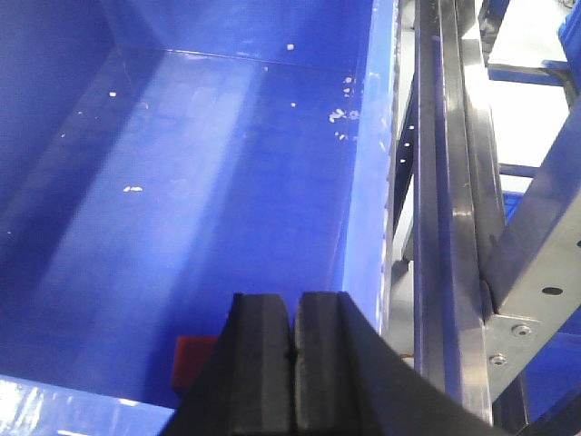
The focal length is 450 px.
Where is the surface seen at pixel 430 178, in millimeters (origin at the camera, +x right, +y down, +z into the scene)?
(153, -27, 490)

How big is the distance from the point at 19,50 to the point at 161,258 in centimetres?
24.0

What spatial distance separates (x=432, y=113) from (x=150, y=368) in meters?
0.42

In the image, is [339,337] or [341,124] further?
[341,124]

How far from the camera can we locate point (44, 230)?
42.1cm

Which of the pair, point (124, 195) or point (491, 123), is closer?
point (124, 195)

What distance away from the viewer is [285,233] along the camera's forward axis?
422 millimetres

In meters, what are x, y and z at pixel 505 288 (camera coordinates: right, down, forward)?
(0.158, 0.062, 0.331)

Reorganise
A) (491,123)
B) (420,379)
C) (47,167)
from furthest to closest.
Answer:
1. (491,123)
2. (47,167)
3. (420,379)

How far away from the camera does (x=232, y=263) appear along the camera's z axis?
1.321 feet

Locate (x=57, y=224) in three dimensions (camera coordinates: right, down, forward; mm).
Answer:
(-217, 20, 424)

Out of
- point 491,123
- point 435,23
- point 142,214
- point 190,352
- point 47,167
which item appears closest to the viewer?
point 190,352

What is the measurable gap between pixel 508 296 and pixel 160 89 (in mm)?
430

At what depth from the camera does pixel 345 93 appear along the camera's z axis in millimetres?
540

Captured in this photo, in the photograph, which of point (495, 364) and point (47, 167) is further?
point (47, 167)

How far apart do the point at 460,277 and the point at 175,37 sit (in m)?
0.44

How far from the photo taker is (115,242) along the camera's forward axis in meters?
0.41

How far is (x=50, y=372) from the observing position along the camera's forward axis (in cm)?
34.5

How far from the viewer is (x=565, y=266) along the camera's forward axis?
0.955ft

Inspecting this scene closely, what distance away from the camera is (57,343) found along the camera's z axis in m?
0.36

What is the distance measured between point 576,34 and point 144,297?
37.57 inches

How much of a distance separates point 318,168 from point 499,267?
20.0cm

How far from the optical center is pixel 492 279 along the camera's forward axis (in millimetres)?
355
